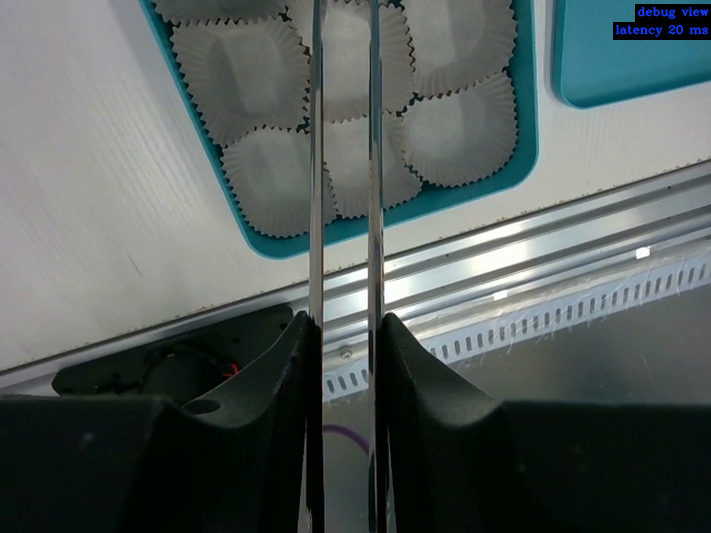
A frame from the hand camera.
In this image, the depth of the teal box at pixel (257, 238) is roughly 11 inches.
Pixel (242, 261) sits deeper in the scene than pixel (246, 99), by 3 inches.
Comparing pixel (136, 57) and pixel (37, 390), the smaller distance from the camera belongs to pixel (136, 57).
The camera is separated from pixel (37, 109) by 10 inches.
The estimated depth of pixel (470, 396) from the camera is 3 inches.
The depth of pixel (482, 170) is 11 inches.
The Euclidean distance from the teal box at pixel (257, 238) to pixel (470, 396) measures 8 inches.
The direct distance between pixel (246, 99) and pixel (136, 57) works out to 3 inches.
